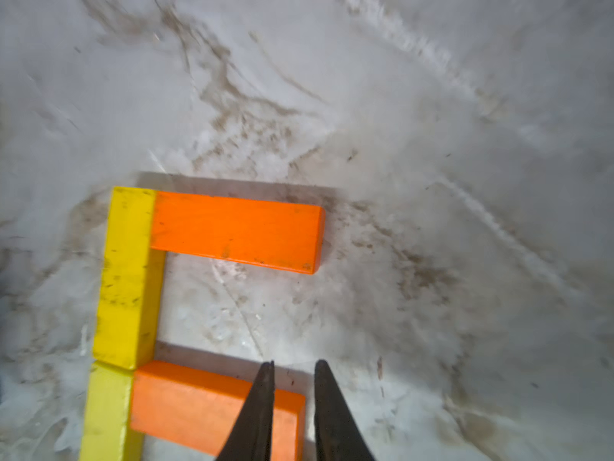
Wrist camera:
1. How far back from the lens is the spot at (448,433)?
approximately 113 millimeters
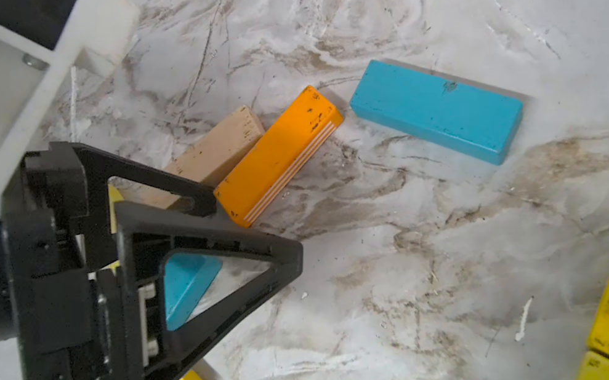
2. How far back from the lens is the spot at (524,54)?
approximately 214 millimeters
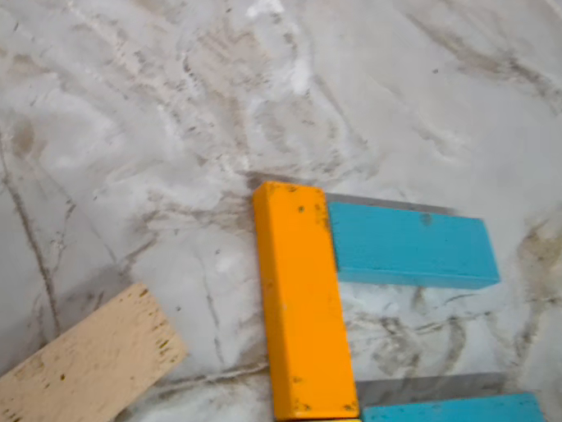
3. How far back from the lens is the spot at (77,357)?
approximately 172 millimeters
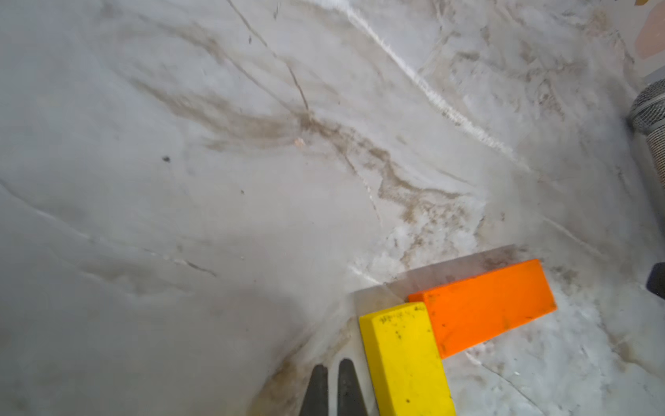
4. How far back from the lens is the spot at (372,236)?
approximately 139 millimeters
